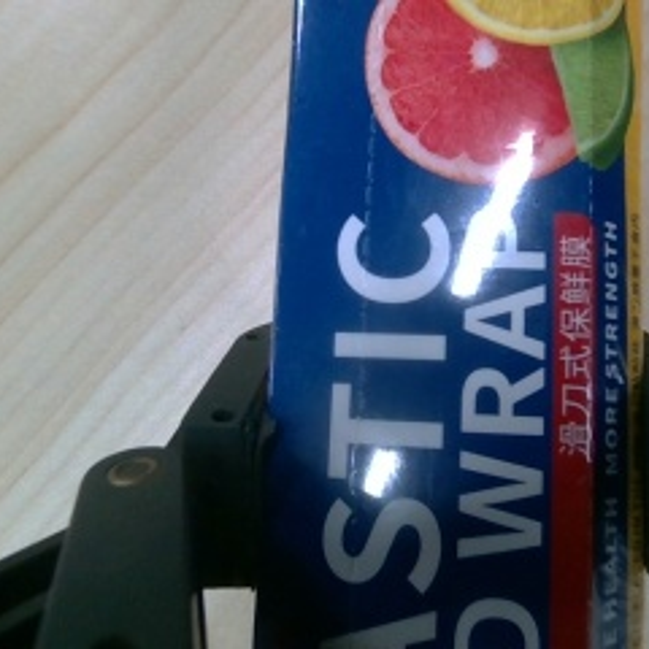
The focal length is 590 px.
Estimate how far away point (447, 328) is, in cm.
7.5
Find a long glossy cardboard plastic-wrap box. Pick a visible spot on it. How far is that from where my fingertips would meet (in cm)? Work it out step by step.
Where the fingertips would meet: pixel (431, 363), depth ~ 11.4 cm
Long glossy cardboard plastic-wrap box: pixel (450, 498), depth ~ 7.3 cm
Forward = object depth - fingertip depth = 7.3 - 11.4 = -4.1 cm
Right of the fingertips ~ -0.1 cm
Down from the fingertips ~ 1.4 cm
Total distance = sqrt(forward**2 + right**2 + down**2) = sqrt((-4.1)**2 + (-0.1)**2 + 1.4**2) = 4.3 cm
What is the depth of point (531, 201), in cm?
7.7
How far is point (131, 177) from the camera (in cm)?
14.8
